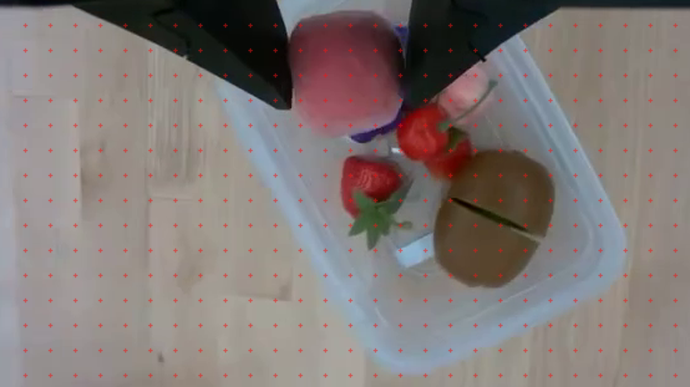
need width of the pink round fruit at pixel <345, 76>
1.0 in
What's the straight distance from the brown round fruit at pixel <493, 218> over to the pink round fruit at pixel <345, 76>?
4.2 in
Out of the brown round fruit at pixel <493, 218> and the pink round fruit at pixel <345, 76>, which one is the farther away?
The brown round fruit
